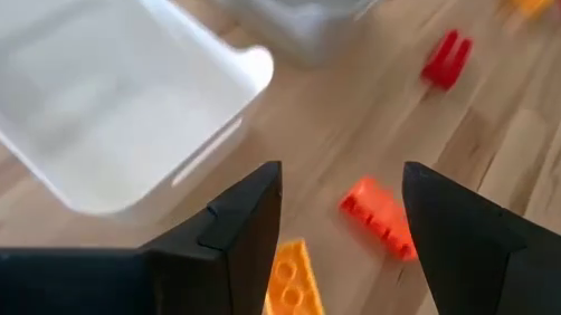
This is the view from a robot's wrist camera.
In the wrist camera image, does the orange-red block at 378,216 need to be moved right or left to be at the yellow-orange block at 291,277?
left
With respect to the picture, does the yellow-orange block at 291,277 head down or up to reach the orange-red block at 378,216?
up
